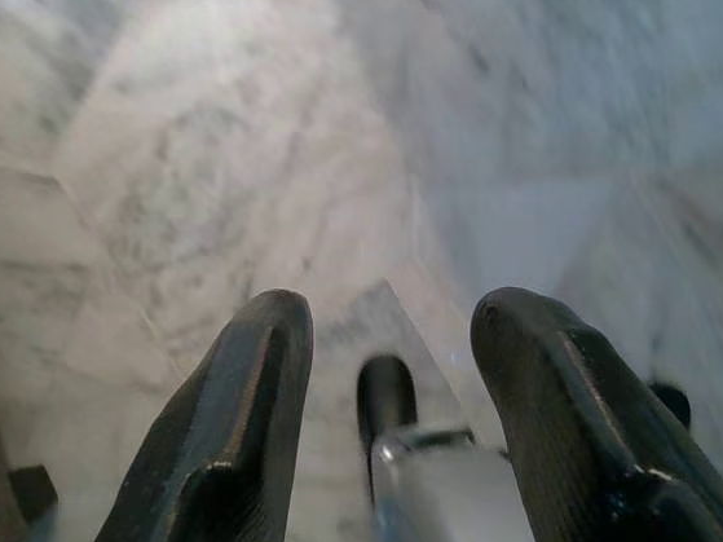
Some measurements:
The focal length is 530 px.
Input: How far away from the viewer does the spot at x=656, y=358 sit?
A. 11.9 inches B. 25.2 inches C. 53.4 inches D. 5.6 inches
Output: B
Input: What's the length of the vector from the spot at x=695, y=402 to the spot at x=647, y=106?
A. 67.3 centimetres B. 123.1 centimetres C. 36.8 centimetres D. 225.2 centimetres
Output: C
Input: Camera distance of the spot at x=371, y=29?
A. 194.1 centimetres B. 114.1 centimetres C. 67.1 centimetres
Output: C
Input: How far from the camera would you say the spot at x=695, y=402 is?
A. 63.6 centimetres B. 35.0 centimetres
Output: A
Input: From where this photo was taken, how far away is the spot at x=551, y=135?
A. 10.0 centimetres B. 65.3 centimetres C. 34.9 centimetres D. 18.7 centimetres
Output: B
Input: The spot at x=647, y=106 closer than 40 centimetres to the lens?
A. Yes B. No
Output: B
